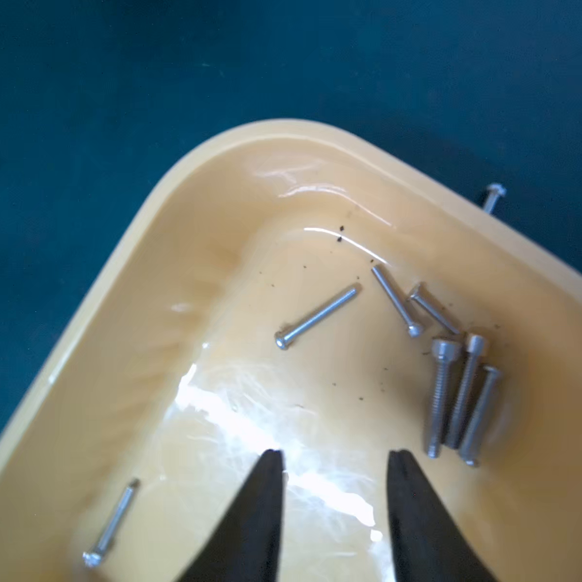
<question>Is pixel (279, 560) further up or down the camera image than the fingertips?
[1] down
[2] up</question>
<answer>1</answer>
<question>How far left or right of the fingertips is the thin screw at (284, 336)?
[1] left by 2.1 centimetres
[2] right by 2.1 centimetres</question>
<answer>1</answer>
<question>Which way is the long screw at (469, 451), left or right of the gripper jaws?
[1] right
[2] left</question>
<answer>1</answer>
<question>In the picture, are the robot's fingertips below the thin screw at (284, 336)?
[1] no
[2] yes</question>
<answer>2</answer>
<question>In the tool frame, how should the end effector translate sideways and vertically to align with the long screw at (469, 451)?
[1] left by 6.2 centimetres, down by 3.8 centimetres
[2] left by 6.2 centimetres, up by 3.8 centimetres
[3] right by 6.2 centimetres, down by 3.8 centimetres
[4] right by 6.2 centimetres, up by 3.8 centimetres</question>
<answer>3</answer>
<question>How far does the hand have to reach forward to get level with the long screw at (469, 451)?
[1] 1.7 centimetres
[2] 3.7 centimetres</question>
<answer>2</answer>
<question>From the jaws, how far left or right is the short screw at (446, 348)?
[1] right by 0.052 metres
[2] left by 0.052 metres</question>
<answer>1</answer>
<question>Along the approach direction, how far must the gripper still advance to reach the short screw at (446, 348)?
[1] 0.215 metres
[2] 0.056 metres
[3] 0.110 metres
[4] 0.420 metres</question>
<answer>2</answer>
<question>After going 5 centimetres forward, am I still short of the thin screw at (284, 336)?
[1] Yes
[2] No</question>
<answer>1</answer>
